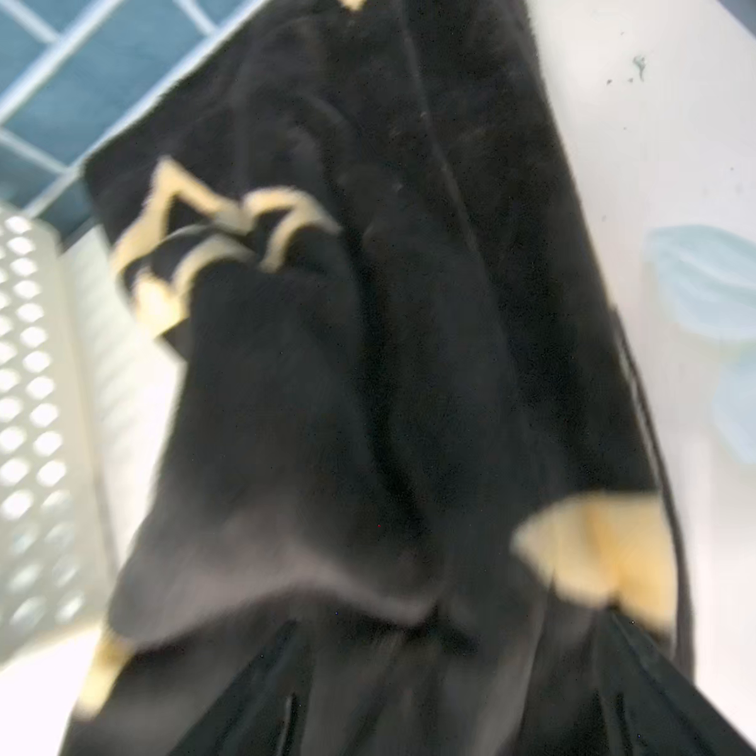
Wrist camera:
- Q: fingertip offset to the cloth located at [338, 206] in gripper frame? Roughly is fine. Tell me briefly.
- About 0.04 metres to the left, 0.07 metres up and 0.12 metres forward.
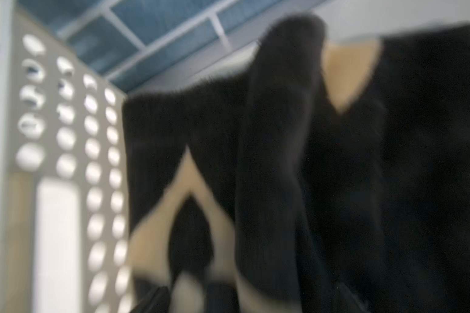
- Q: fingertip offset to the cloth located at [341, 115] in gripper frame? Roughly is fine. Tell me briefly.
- About 0.06 metres to the right, 0.06 metres up and 0.06 metres forward.
